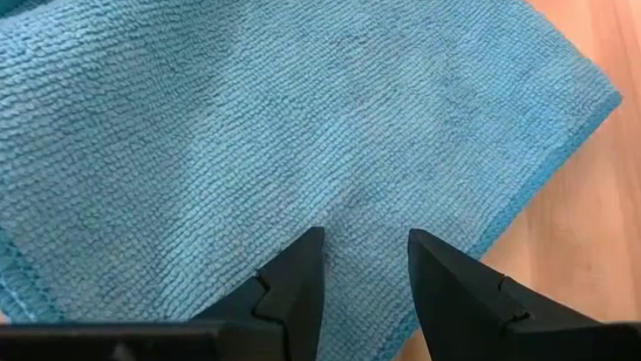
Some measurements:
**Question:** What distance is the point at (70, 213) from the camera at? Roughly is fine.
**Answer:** 0.10 meters

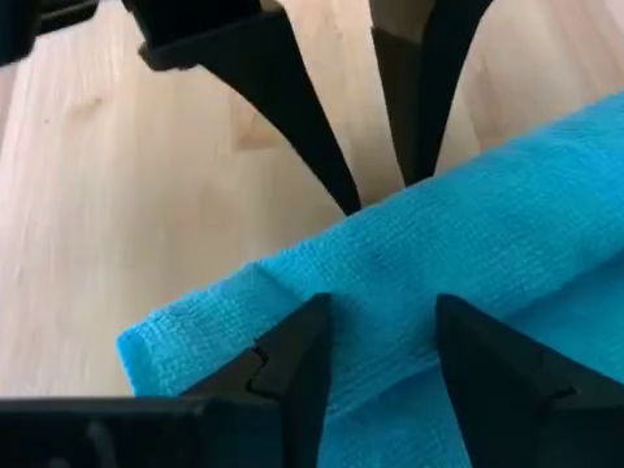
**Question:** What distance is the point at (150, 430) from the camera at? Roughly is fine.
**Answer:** 0.04 meters

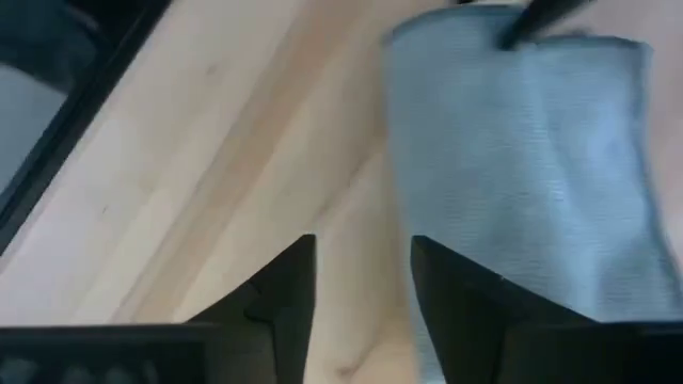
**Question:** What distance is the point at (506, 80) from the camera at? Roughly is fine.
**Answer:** 0.14 meters

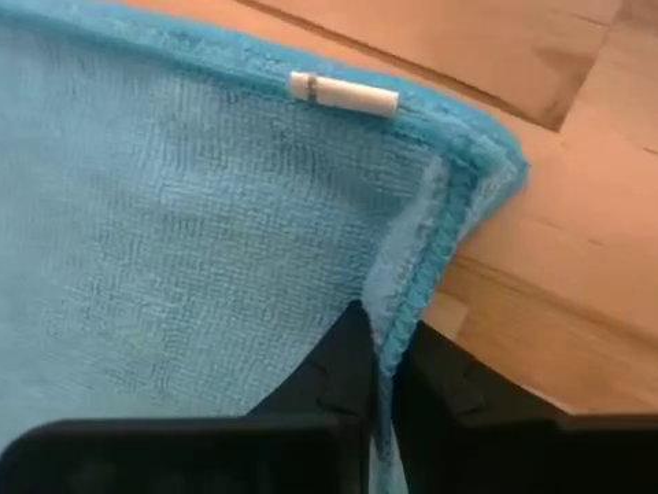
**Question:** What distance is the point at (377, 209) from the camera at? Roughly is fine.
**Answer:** 0.10 meters

